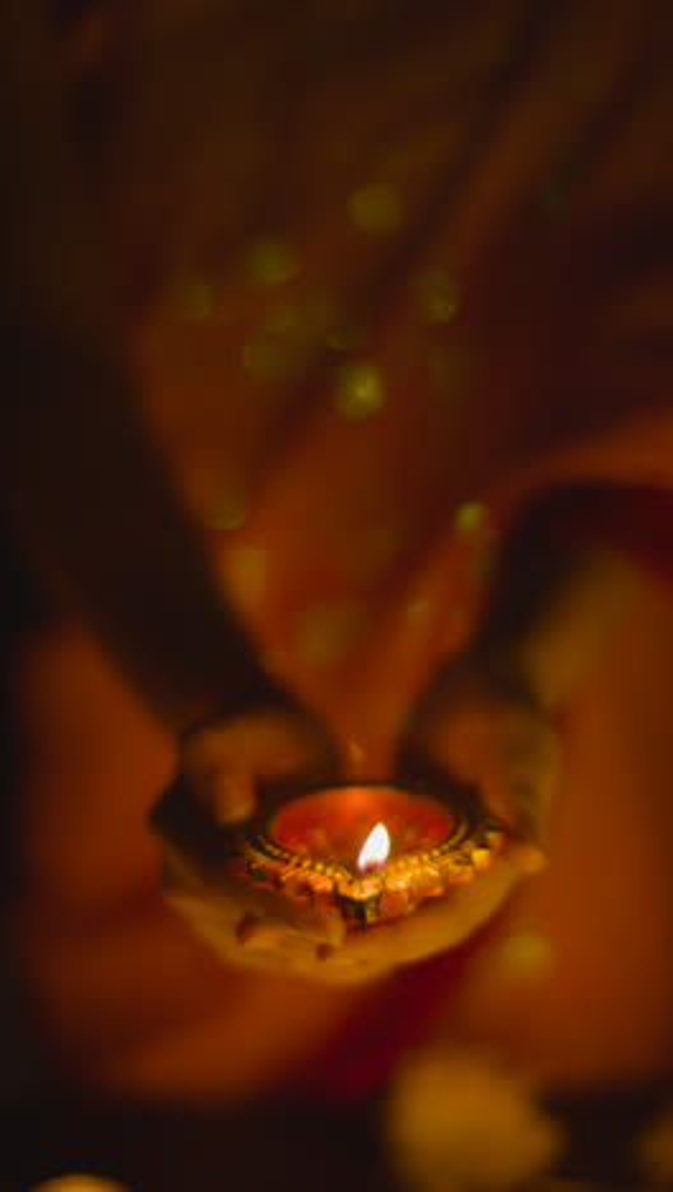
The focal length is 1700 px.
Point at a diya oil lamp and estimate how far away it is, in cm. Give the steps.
Location: (365, 849)
Endpoints: (230, 854), (503, 841)
Size in pixels = √((503 − 230)² + (854 − 841)²) = 273 px
Actual size ≈ 9.0 cm
Distance = focal length × actual size / size in pixels = 1700 × 9.0 / 273 = 56.0 cm
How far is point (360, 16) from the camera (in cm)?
75.8
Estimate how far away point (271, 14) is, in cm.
76.6
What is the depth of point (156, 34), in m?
0.773
